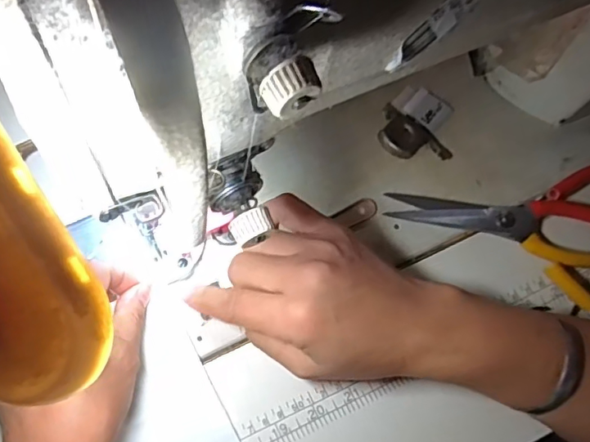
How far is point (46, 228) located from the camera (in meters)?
0.09

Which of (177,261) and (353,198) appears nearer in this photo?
(177,261)

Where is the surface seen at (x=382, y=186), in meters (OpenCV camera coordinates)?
(0.056, -0.021, 0.363)

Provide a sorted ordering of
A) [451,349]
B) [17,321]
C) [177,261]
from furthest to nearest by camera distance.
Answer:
[177,261]
[451,349]
[17,321]

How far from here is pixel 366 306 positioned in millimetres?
265

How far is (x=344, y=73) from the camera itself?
175mm

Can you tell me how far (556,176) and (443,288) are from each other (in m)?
0.14

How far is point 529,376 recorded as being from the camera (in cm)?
28.1

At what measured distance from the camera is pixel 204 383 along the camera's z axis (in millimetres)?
297

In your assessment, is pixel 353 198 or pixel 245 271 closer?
pixel 245 271

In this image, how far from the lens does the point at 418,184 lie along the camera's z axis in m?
0.37

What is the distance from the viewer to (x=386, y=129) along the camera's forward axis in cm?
37.6

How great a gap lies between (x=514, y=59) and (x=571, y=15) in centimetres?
4.7

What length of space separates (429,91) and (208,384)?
0.829 ft

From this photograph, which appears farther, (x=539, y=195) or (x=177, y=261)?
(x=539, y=195)

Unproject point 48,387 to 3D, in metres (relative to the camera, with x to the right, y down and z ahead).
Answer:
(-0.047, 0.031, 0.089)

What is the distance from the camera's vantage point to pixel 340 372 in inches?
10.56

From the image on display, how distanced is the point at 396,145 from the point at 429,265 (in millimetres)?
84

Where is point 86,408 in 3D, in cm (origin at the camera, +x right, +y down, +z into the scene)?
(-10.0, 9.0, 22.5)

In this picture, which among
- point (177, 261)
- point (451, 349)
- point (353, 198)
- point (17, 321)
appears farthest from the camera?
point (353, 198)

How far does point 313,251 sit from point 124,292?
11.4cm

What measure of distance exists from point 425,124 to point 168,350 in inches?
9.13

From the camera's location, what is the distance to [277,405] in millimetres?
303
